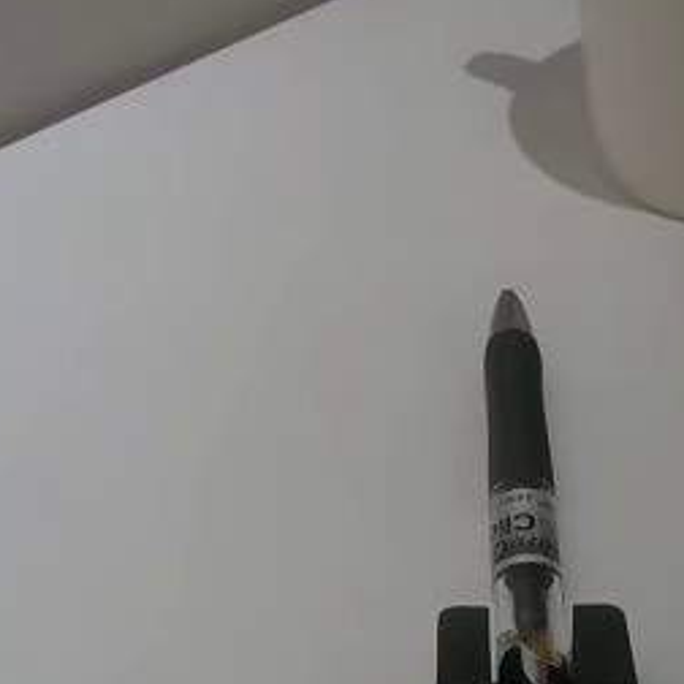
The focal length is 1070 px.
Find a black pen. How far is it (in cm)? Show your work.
Location: (533, 628)
Endpoints: (493, 575), (561, 572)
Span in pixels = sqrt((561 - 493)^2 + (575 - 572)^2) = 68 px
True span ≈ 1.1 cm
Distance from the camera = focal length * true span / span in pixels = 1070 * 1.1 / 68 = 17.3 cm
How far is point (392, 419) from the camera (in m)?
0.22
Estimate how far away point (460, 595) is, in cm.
19.2
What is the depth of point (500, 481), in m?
0.19
